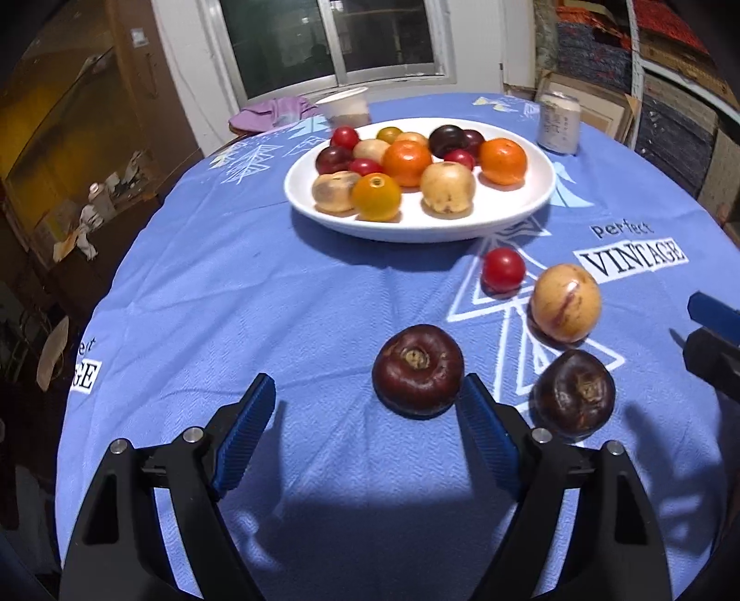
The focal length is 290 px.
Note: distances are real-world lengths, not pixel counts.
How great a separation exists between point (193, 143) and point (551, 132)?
1.496 m

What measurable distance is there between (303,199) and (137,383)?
0.206 m

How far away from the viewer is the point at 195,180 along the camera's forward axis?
43.8 cm

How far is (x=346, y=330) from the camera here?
0.164 m

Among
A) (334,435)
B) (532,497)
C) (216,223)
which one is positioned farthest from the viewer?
(216,223)

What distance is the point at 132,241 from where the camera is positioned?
858 mm

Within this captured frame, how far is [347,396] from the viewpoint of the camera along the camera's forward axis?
136 mm

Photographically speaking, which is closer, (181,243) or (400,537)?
(400,537)

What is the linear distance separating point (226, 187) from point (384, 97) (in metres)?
1.234

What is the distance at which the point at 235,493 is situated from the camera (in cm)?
10.8

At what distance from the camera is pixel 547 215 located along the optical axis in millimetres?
205

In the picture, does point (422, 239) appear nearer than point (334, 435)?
No

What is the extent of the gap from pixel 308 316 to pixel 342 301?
0.024 meters

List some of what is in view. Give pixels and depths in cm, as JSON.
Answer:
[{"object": "white plate", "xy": [463, 227], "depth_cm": 15.7}, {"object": "tan streaked fruit", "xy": [565, 303], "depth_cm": 11.7}, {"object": "drink can", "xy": [558, 121], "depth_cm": 25.6}, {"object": "red tomato", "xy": [503, 269], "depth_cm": 14.9}]

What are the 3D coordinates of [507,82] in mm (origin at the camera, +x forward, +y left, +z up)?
(1058, -781, 1224)

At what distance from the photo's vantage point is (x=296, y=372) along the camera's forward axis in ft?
0.492

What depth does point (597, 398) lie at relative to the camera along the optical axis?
0.090 metres

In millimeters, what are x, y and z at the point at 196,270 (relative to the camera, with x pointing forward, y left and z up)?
(232, 159, 32)
